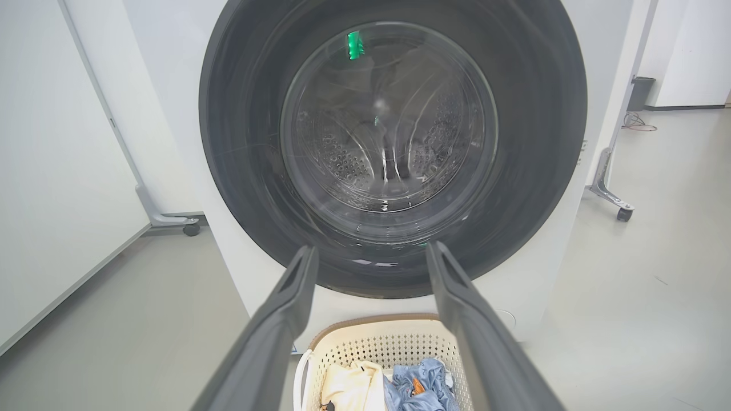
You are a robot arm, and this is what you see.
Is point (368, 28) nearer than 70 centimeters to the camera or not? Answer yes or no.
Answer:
Yes.
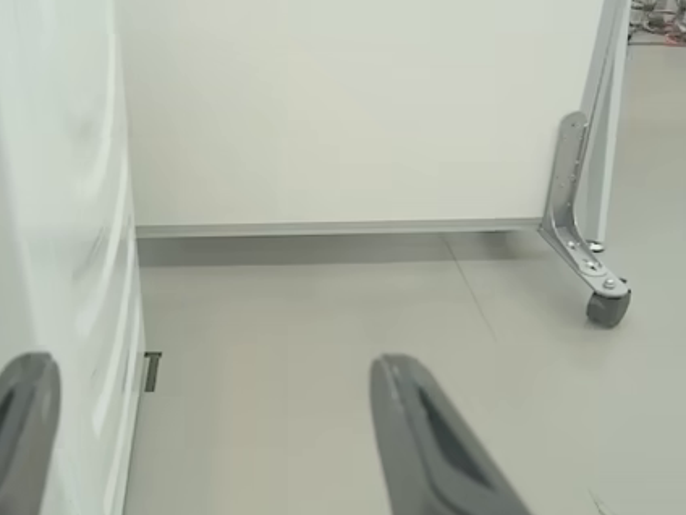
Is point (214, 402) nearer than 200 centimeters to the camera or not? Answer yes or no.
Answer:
Yes.
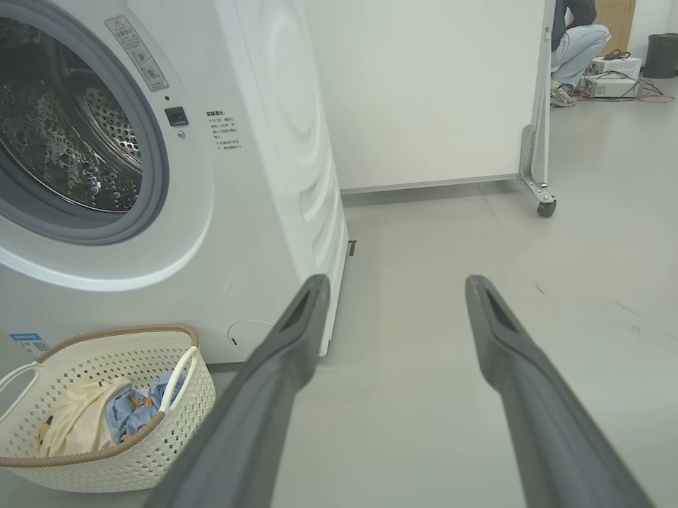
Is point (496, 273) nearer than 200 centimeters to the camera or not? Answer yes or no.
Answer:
Yes.
